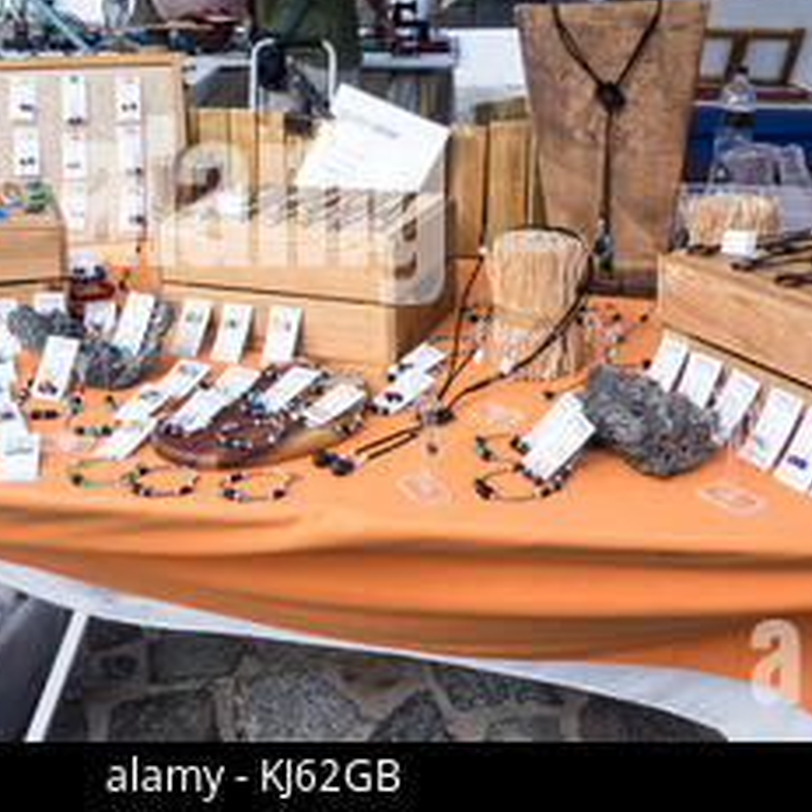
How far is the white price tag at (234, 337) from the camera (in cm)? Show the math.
Opposite edges: (240, 302), (225, 364)
True span ≈ 9.3 cm
Span in pixels = √((240 − 225)² + (364 − 302)²) = 64 px
Focal length ≈ 1150 px
Distance from the camera = focal length × true span ÷ span in pixels = 1150 × 9.3 ÷ 64 = 167.1 cm
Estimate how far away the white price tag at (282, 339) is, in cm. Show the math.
Opposite edges: (286, 306), (277, 365)
True span ≈ 8.6 cm
Span in pixels = √((286 − 277)² + (365 − 306)²) = 60 px
Distance from the camera = focal length × true span ÷ span in pixels = 1150 × 8.6 ÷ 60 = 164.8 cm
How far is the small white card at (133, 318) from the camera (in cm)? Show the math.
Opposite edges: (145, 292), (123, 351)
True span ≈ 9.3 cm
Span in pixels = √((145 − 123)² + (351 − 292)²) = 63 px
Distance from the camera = focal length × true span ÷ span in pixels = 1150 × 9.3 ÷ 63 = 169.8 cm
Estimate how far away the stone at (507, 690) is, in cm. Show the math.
Opposite edges: (442, 690), (560, 690)
True span ≈ 21.9 cm
Span in pixels = 560 − 442 = 118 px
Distance from the camera = focal length × true span ÷ span in pixels = 1150 × 21.9 ÷ 118 = 213.4 cm
